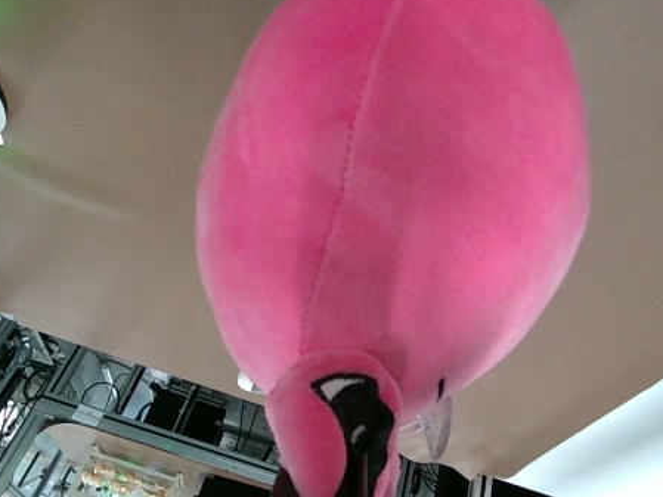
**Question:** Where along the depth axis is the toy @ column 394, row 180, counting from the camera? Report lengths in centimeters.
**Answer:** 16.1

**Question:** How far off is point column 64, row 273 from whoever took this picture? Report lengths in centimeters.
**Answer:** 103.0

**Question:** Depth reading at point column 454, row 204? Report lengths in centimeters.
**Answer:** 16.2

